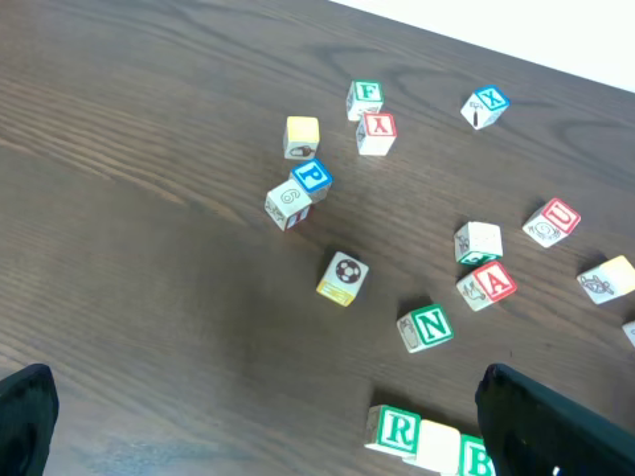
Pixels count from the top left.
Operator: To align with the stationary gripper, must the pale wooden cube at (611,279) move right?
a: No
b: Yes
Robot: a: No
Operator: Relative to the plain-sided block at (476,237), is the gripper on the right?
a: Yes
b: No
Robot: b: No
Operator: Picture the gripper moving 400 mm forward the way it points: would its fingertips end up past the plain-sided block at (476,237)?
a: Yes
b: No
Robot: a: Yes
